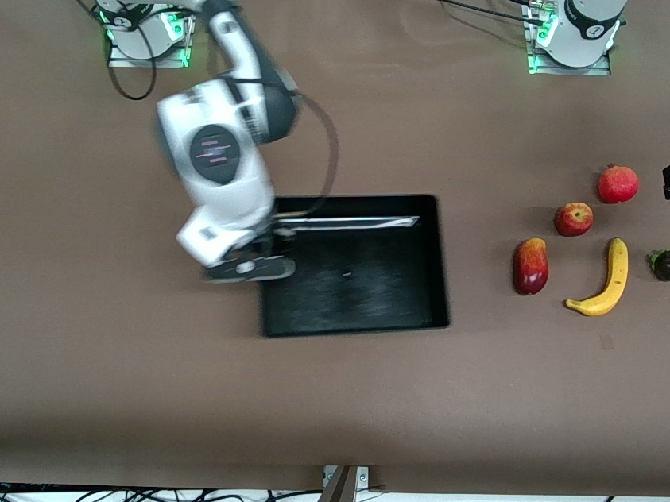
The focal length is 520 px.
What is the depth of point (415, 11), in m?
1.280
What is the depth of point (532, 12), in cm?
130.3
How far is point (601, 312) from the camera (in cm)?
103.4
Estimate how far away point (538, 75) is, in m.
1.248
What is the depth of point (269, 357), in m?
1.036
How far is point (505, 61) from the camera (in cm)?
126.3
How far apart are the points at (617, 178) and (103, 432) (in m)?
1.150
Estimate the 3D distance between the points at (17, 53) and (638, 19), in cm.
154.8
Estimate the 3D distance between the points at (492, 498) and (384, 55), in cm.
99.2
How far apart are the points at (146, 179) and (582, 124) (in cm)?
100.9
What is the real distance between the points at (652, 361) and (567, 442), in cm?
24.6
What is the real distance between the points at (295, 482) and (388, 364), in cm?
27.8
